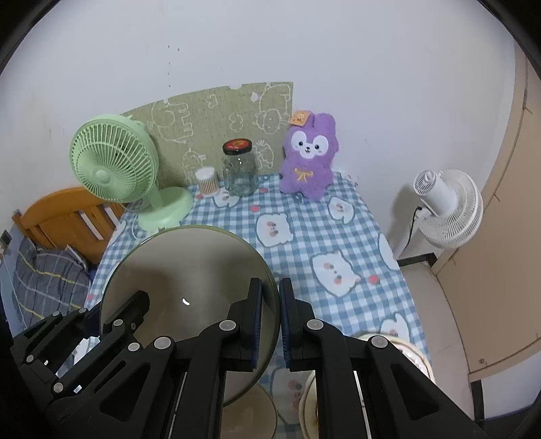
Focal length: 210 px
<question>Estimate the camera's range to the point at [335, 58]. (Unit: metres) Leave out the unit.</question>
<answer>0.360</answer>
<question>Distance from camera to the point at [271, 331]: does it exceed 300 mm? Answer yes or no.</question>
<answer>no</answer>
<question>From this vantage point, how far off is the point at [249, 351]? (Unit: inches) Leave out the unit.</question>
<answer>2.6</answer>
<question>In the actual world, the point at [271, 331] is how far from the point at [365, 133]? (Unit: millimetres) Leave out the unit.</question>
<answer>614</answer>
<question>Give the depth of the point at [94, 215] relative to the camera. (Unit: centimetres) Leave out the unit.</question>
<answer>59.2</answer>
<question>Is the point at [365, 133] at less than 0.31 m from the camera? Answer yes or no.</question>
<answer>no</answer>
